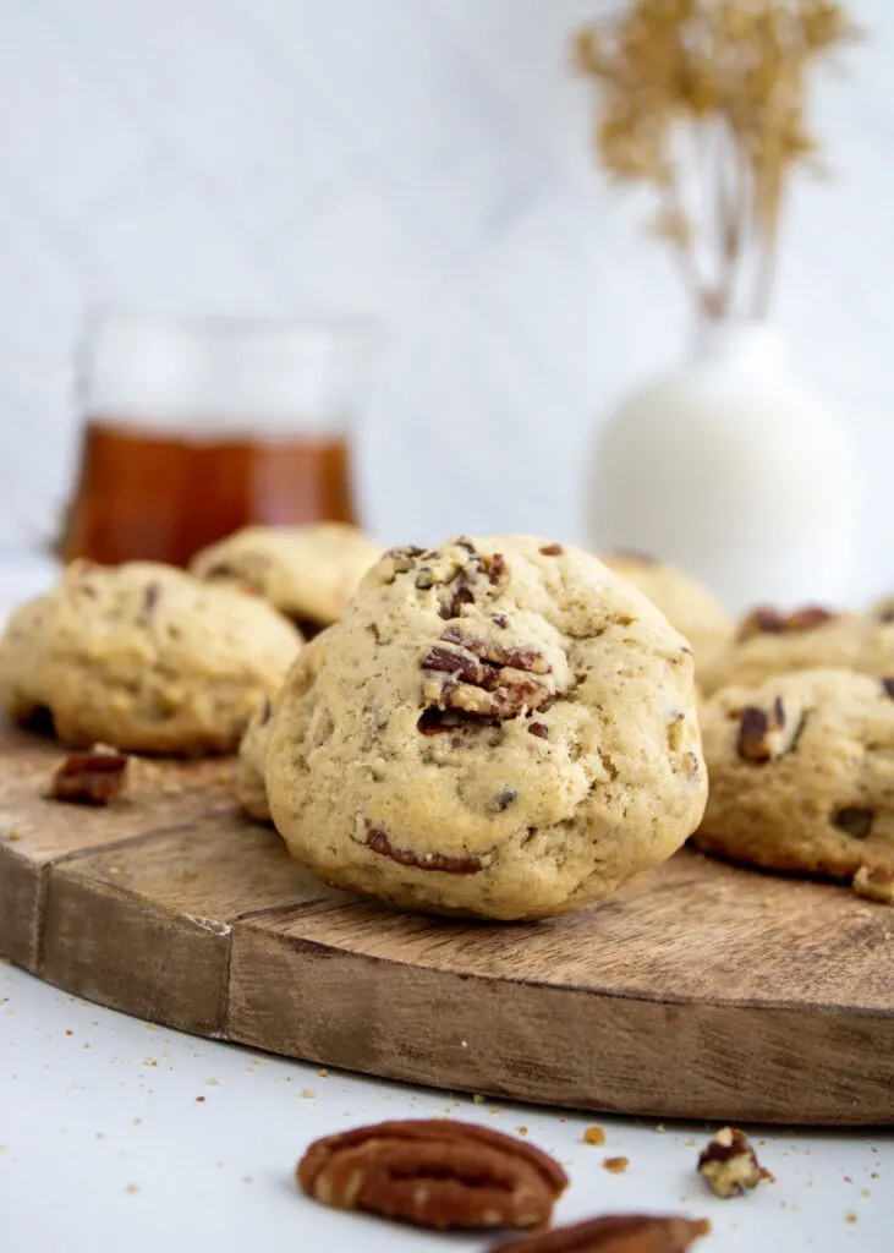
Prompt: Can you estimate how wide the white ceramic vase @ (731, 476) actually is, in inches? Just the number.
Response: 3.3

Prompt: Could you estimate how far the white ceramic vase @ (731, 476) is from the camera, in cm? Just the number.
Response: 67.3

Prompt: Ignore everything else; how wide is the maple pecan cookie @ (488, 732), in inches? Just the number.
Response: 2.5

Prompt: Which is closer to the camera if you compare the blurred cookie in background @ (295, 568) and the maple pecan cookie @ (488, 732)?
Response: maple pecan cookie

